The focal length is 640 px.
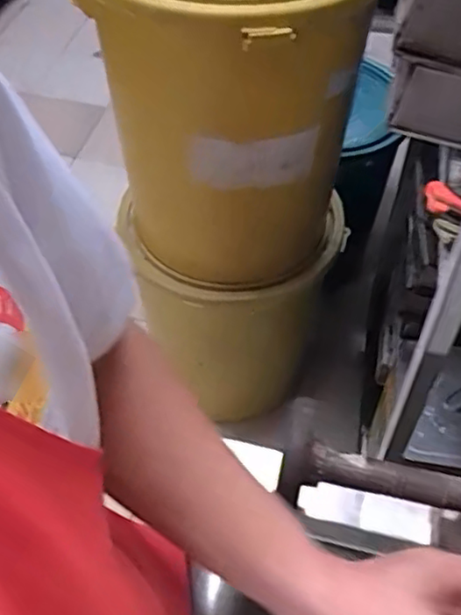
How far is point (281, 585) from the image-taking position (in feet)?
1.363

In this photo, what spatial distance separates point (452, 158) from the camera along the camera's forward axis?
2.653 ft

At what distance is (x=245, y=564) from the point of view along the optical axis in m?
0.422

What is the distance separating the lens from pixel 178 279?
121.7cm

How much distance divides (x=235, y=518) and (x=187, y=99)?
2.528 ft

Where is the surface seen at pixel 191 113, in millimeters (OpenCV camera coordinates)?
(-64, -320, 1041)

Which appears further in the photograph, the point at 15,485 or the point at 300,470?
the point at 300,470

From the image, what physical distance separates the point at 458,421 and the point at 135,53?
821mm

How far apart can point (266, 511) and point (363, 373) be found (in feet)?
4.397

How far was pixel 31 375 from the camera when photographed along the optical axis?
0.866ft

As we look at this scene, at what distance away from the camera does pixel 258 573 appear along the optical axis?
0.420 m

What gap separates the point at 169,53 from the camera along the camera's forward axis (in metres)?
0.981

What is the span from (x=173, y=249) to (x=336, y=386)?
28.09 inches

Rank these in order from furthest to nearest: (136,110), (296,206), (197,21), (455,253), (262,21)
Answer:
(296,206) > (136,110) > (197,21) > (262,21) > (455,253)

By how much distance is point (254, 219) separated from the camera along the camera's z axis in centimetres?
126.5

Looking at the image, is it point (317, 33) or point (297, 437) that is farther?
point (317, 33)

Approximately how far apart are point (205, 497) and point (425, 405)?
79.6cm

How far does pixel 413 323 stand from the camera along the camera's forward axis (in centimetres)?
122.2

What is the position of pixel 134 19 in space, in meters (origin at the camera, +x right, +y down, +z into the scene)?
(-0.148, -0.443, 0.964)

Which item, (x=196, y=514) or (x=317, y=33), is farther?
(x=317, y=33)

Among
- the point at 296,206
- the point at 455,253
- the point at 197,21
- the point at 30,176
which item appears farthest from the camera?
the point at 296,206

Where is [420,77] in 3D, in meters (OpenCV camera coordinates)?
(0.227, -0.274, 0.748)

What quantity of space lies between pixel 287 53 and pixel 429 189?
26.0cm
